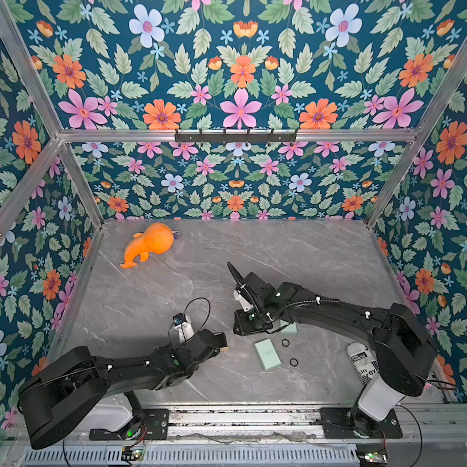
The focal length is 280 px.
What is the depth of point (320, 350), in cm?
88.2
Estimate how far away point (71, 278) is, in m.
1.08
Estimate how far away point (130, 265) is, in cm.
107.2
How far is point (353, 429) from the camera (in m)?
0.73
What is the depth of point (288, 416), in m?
0.77
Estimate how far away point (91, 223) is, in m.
1.24
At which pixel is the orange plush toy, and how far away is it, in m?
(158, 238), 1.083 m
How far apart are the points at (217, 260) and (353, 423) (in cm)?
65.2
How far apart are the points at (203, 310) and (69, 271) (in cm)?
52.9
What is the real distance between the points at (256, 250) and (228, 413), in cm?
57.7
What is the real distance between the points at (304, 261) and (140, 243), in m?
0.63
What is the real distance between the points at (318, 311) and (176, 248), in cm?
69.5
